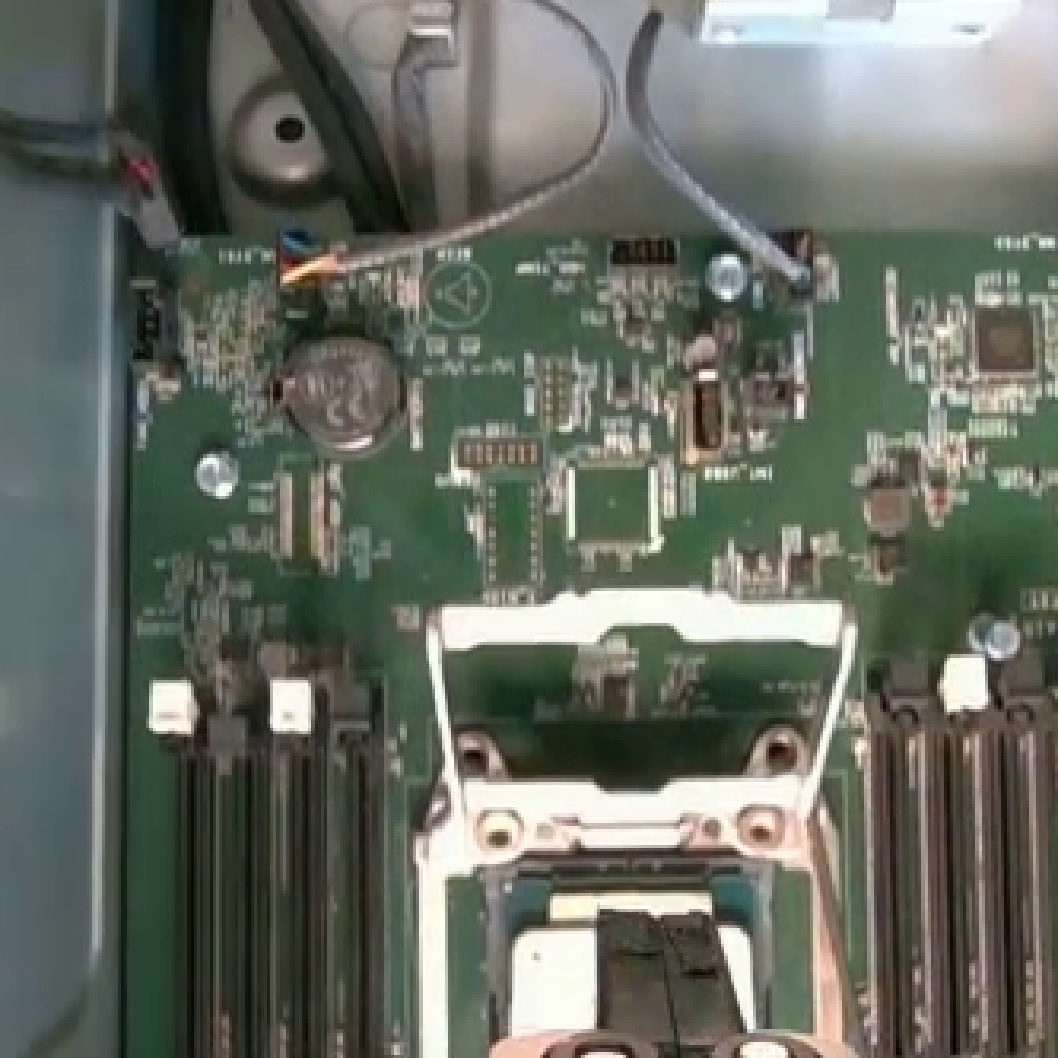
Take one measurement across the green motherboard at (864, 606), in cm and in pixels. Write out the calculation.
Actual span ≈ 14.6 cm
Edge pixels: (864, 236), (864, 1050)
Apparent span = 1050 - 236 = 814 px
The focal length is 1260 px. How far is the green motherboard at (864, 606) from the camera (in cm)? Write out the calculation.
Depth = focal length * actual span / apparent span = 1260 * 14.6 / 814 = 22.6 cm
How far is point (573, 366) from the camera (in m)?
0.234
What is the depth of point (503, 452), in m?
0.232
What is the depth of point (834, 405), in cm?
23.4
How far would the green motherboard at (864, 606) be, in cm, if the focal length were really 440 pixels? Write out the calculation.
Depth = focal length * actual span / apparent span = 440 * 14.6 / 814 = 7.9 cm
